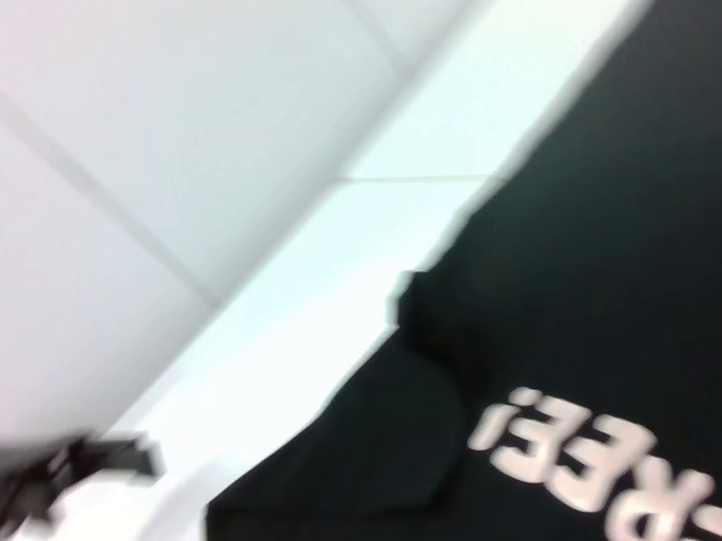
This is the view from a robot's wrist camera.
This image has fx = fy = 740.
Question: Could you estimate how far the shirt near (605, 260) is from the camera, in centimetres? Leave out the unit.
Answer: 47.8

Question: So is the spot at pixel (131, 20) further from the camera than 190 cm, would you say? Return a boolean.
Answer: False

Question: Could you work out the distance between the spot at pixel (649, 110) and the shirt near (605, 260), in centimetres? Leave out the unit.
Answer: 15.7

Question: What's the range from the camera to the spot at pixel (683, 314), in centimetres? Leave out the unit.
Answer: 40.7

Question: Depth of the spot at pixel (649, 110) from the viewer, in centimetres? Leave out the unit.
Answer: 56.5

